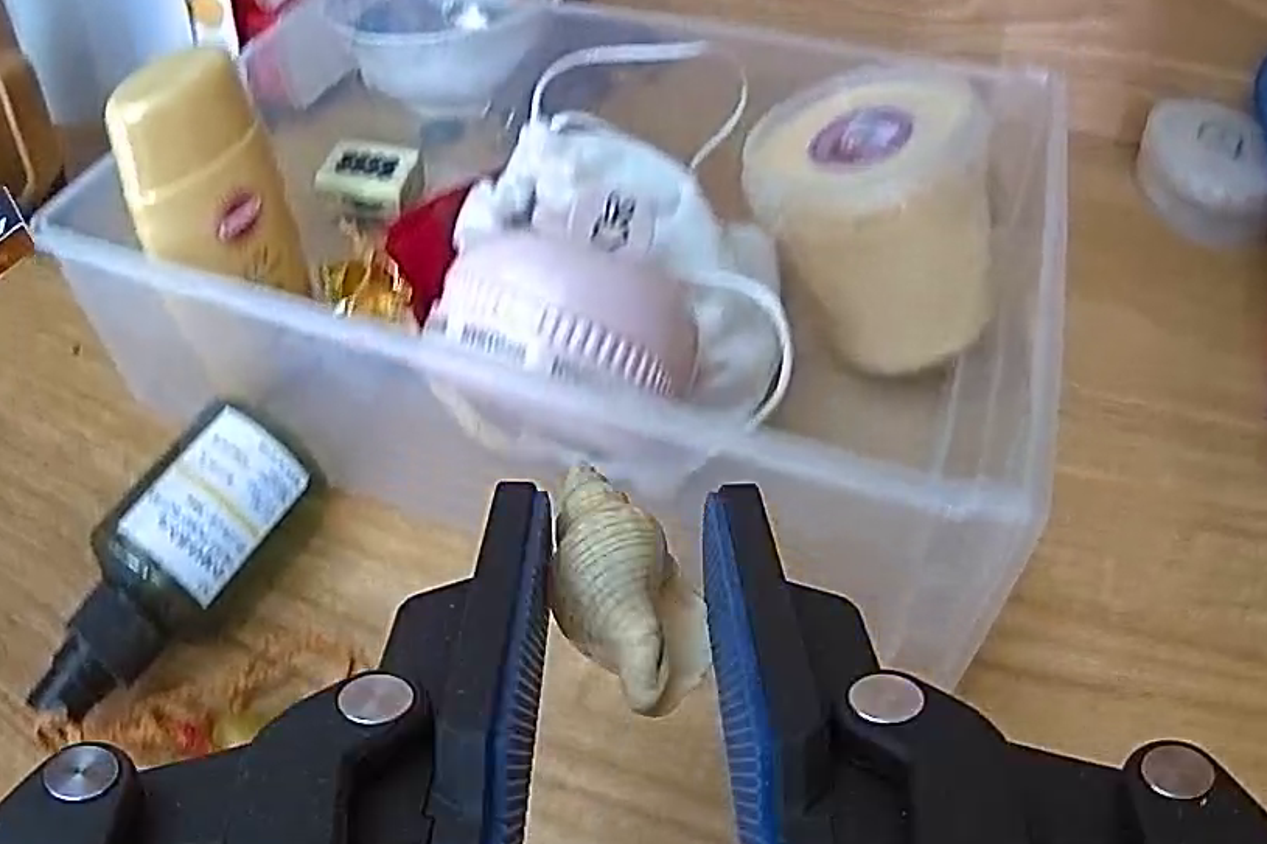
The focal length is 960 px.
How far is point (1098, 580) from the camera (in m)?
0.219
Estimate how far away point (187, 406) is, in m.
0.262
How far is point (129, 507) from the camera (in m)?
0.199
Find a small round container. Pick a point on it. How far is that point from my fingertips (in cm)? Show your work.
Where the fingertips would meet: at (624, 546), depth: about 12.9 cm
Small round container: at (868, 170), depth: about 23.2 cm
Forward = object depth - fingertip depth = 23.2 - 12.9 = 10.3 cm
Right of the fingertips: about 6.1 cm
Down from the fingertips: about -6.4 cm
Total distance = sqrt(forward^2 + right^2 + down^2) = sqrt(10.3^2 + 6.1^2 + (-6.4)^2) = 13.6 cm
